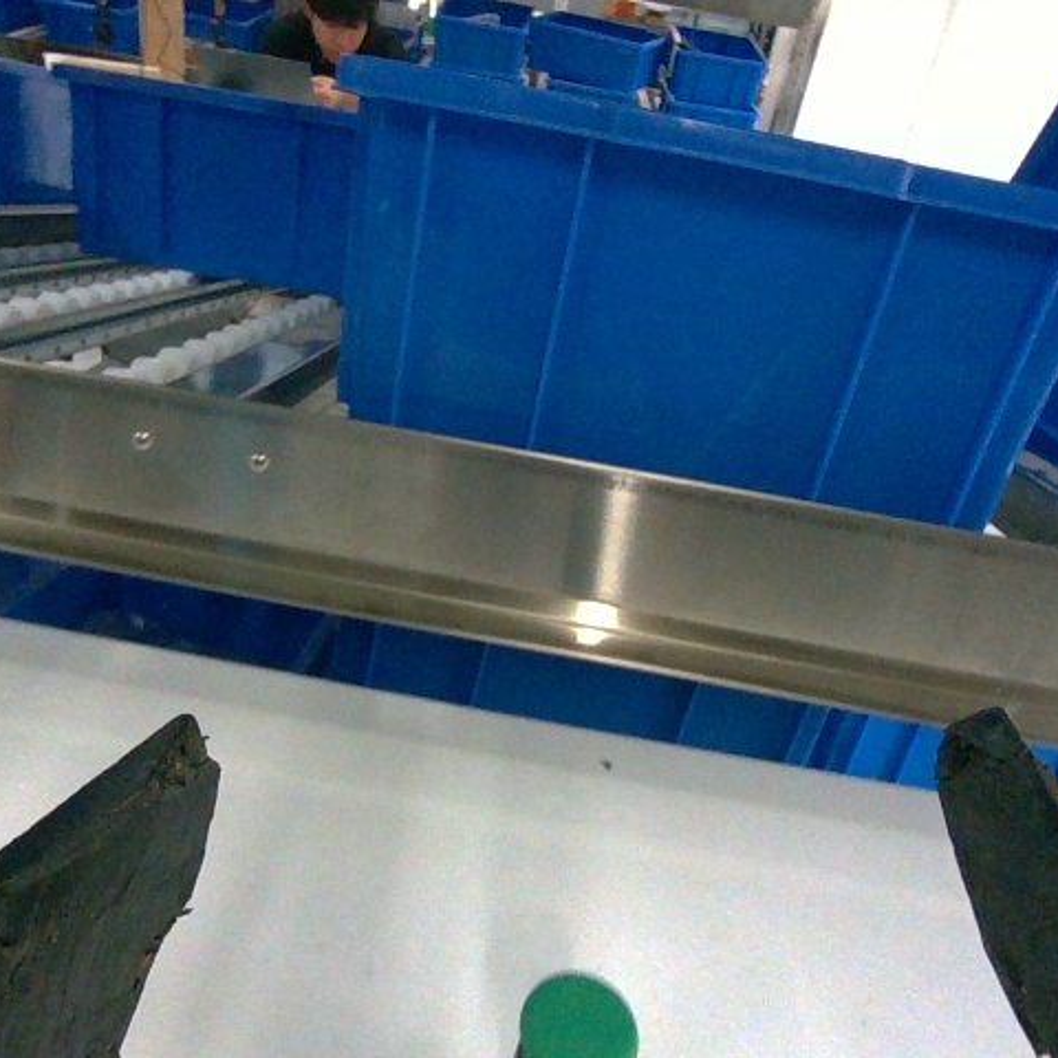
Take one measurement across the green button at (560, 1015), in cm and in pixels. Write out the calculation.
True size ≈ 3.6 cm
Edges: (521, 1015), (633, 1015)
Apparent size = 633 - 521 = 112 px
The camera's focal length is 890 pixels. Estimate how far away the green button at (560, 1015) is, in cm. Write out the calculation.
Depth = focal length × true size / apparent size = 890 × 3.6 / 112 = 28.6 cm
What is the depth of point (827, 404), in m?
0.397
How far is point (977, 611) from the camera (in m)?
0.406
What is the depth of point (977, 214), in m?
0.356
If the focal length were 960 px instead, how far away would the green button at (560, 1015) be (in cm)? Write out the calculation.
Depth = focal length × true size / apparent size = 960 × 3.6 / 112 = 30.9 cm
